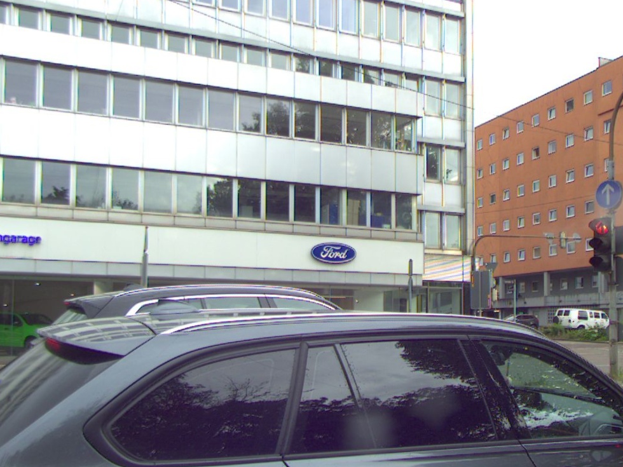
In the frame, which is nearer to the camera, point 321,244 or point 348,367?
point 348,367

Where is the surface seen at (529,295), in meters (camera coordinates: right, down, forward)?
(26.60, 7.26, 75.63)

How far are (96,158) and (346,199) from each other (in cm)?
1061

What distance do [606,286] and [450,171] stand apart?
127 feet

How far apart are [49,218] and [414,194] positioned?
1846 cm

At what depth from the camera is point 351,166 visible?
28.1 meters

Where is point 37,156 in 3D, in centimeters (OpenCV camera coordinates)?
(-1015, -270, 2371)

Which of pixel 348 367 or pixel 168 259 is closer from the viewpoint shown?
pixel 348 367

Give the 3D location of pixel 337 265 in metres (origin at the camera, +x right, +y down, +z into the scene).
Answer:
(1.14, 1.34, 27.32)

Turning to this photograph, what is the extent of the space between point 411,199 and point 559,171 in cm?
5038

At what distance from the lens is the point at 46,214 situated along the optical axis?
23.2m

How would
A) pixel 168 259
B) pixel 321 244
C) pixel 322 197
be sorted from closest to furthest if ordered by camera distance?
1. pixel 168 259
2. pixel 321 244
3. pixel 322 197

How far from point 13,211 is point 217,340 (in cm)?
2330

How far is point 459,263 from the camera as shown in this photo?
110 ft

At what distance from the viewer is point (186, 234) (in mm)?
25048

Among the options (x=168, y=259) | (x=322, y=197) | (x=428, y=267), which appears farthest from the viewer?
(x=428, y=267)

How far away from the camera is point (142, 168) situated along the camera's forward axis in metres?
27.3

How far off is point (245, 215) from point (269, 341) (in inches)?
957

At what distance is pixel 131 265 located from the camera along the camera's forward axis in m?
24.2

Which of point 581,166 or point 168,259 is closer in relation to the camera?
point 168,259

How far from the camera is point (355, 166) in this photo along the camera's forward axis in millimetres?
28202

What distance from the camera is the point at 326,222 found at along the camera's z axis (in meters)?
27.4

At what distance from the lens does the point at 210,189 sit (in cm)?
2883
